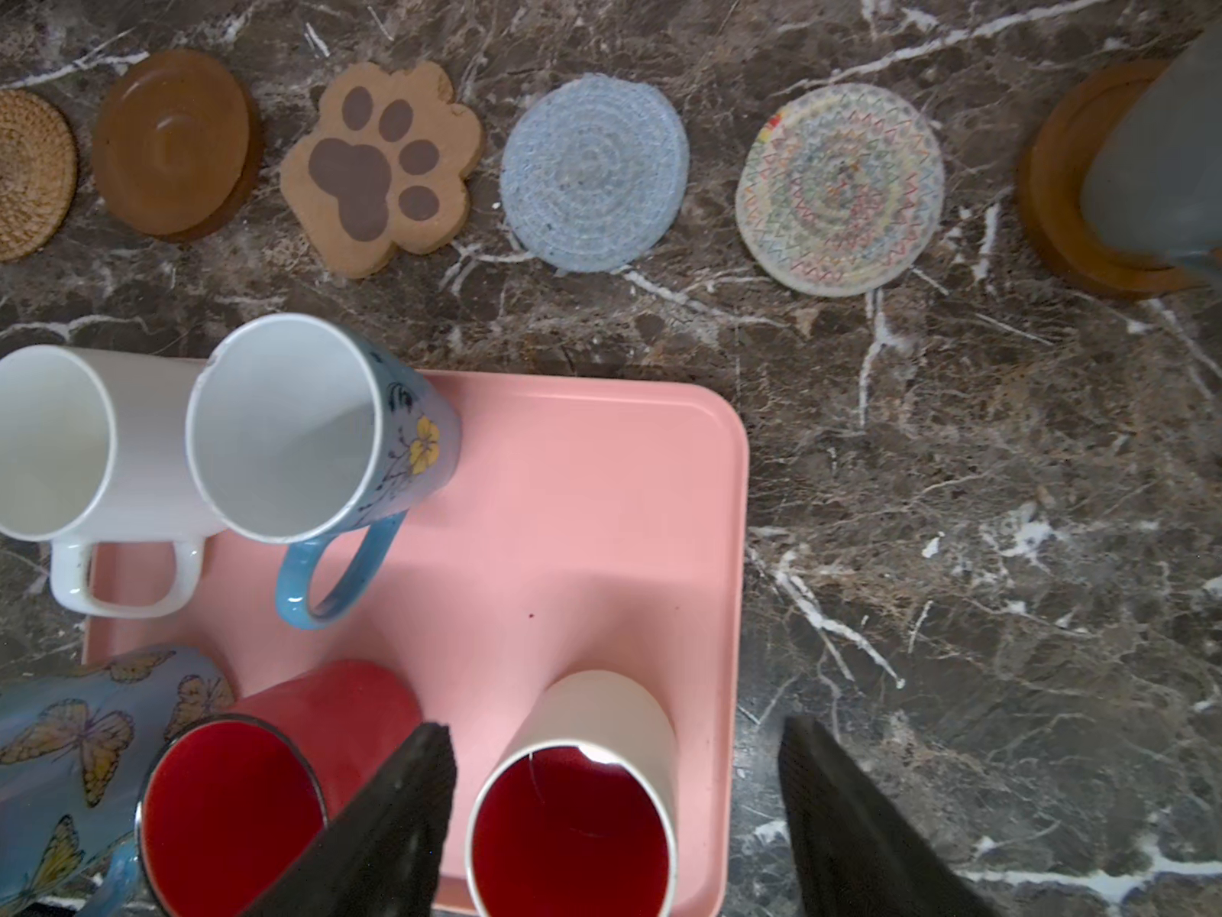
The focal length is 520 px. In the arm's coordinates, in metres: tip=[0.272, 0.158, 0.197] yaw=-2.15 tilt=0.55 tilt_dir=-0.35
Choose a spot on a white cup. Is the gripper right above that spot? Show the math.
White cup: at (40, 431)
Going straight down, the gripper lands at: (660, 579)
Offset right in the image ≈ -0.281 m
Offset up in the image ≈ 0.070 m
Image right, in the arm's axes = (cos(yaw), sin(yaw)) = (cos(-2.15), sin(-2.15)) = (-0.547, -0.837)
Image up, in the arm's axes = (-sin(yaw), cos(yaw)) = (0.837, -0.547)
Move = offset right · image right + offset up · image up = -0.281 · (-0.547, -0.837) + 0.070 · (0.837, -0.547) = (0.212, 0.197) m
Target = tip + move = (0.272, 0.158) + (0.212, 0.197) = (0.484, 0.355) m
Distance to move = √(0.212² + 0.197²) = 0.289 m
Lined up (within 0.02 m)? 0.289 ≥ 0.02, so no
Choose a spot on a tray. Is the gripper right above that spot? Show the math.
Tray: at (565, 565)
Going straight down, the gripper lands at: (660, 579)
Offset right in the image ≈ -0.052 m
Offset up in the image ≈ 0.007 m
Image right, in the arm's axes = (cos(yaw), sin(yaw)) = (cos(-2.15), sin(-2.15)) = (-0.547, -0.837)
Image up, in the arm's axes = (-sin(yaw), cos(yaw)) = (0.837, -0.547)
Move = offset right · image right + offset up · image up = -0.052 · (-0.547, -0.837) + 0.007 · (0.837, -0.547) = (0.034, 0.040) m
Target = tip + move = (0.272, 0.158) + (0.034, 0.040) = (0.306, 0.198) m
Distance to move = √(0.034² + 0.040²) = 0.052 m
Lined up (within 0.02 m)? 0.052 ≥ 0.02, so no
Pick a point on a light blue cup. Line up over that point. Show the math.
Light blue cup: at (321, 422)
Going straight down, the gripper lands at: (660, 579)
Offset right in the image ≈ -0.165 m
Offset up in the image ≈ 0.076 m
Image right, in the arm's axes = (cos(yaw), sin(yaw)) = (cos(-2.15), sin(-2.15)) = (-0.547, -0.837)
Image up, in the arm's axes = (-sin(yaw), cos(yaw)) = (0.837, -0.547)
Move = offset right · image right + offset up · image up = -0.165 · (-0.547, -0.837) + 0.076 · (0.837, -0.547) = (0.154, 0.097) m
Target = tip + move = (0.272, 0.158) + (0.154, 0.097) = (0.426, 0.255) m
Distance to move = √(0.154² + 0.097²) = 0.182 m
Lined up before moving (within 0.02 m)? 0.182 ≥ 0.02, so no
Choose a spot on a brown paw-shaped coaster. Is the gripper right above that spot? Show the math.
Brown paw-shaped coaster: at (386, 157)
Going straight down, the gripper lands at: (660, 579)
Offset right in the image ≈ -0.159 m
Offset up in the image ≈ 0.228 m
Image right, in the arm's axes = (cos(yaw), sin(yaw)) = (cos(-2.15), sin(-2.15)) = (-0.547, -0.837)
Image up, in the arm's axes = (-sin(yaw), cos(yaw)) = (0.837, -0.547)
Move = offset right · image right + offset up · image up = -0.159 · (-0.547, -0.837) + 0.228 · (0.837, -0.547) = (0.278, 0.008) m
Target = tip + move = (0.272, 0.158) + (0.278, 0.008) = (0.550, 0.166) m
Distance to move = √(0.278² + 0.008²) = 0.278 m
Lined up (within 0.02 m)? 0.278 ≥ 0.02, so no
